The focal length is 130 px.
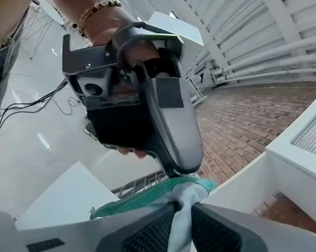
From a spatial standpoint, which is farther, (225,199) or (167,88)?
(225,199)

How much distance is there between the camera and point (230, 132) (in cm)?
113.9

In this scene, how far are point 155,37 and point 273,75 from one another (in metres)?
2.10

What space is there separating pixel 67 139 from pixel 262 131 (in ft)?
6.35

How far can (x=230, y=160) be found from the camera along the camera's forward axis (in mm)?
833

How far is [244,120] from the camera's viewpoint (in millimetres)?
1152

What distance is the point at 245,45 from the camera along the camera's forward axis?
183.9cm

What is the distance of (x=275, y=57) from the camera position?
119.6cm

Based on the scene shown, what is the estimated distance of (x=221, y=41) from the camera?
7.818 feet

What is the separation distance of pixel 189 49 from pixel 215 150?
1.11 metres

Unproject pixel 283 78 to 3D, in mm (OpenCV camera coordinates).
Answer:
(1593, -689, 1174)

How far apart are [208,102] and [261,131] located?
193.9 cm

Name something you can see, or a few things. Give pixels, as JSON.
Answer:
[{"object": "teal zipper tape", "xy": [136, 200]}]

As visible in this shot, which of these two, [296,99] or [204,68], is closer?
[296,99]

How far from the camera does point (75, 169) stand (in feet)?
1.12

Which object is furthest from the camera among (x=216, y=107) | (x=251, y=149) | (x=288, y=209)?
(x=216, y=107)

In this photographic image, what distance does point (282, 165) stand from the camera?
0.921 ft

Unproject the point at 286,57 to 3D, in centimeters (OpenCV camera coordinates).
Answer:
(147.7, -90.7, 101.4)
